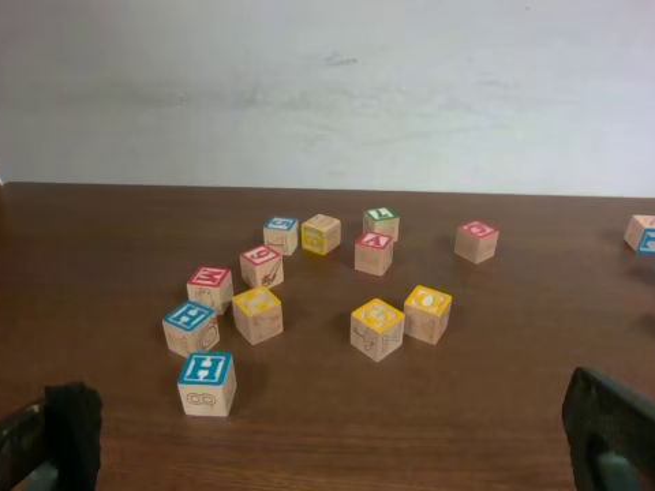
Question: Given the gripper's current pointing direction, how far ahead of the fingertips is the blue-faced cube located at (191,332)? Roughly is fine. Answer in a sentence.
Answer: The forward offset of the blue-faced cube located at (191,332) from the gripper's fingertips along the approach axis is 20 cm.

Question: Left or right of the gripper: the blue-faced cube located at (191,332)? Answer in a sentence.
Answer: Relative to the end effector, the blue-faced cube located at (191,332) falls on the left.

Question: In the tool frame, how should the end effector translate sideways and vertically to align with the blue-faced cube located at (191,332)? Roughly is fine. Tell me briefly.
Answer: Go 10 cm left and 13 cm down.

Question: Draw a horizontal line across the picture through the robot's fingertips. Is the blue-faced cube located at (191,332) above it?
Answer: Yes.

